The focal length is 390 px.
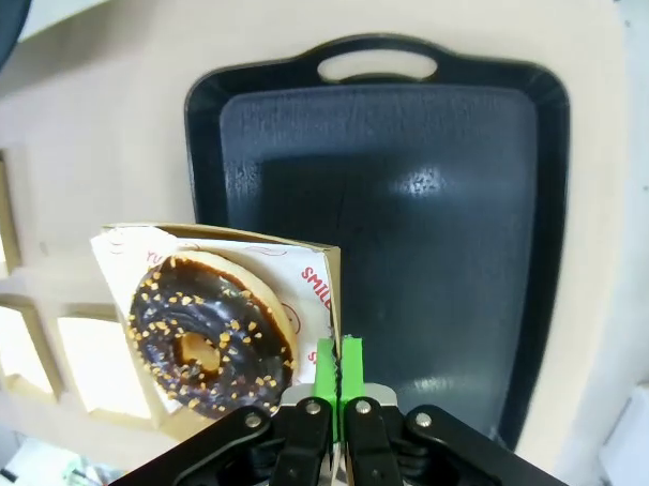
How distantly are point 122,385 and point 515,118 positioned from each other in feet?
1.513

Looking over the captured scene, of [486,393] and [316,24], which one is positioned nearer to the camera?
[316,24]

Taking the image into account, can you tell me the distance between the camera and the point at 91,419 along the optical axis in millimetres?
426

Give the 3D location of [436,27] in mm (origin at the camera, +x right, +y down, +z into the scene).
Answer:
(82, -162, 252)

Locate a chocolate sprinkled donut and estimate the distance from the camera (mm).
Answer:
[208, 328], 136 mm

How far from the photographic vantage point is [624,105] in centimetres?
24.4

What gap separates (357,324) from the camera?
32.5 cm

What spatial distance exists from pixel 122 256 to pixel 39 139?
0.293 meters

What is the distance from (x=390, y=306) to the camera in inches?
12.46

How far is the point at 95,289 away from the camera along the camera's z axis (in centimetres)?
35.6

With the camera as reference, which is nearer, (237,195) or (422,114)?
(422,114)

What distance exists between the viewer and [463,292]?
30.6 centimetres

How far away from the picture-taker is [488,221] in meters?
0.286

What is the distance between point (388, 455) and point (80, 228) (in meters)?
0.371

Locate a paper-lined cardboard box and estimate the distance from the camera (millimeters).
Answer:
(310,266), 140 millimeters

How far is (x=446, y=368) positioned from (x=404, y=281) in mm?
98

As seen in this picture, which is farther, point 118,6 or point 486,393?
point 486,393

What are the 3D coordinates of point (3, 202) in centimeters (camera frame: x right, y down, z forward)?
(-36.7, -5.0, 33.5)

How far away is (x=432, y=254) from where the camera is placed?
0.982 ft
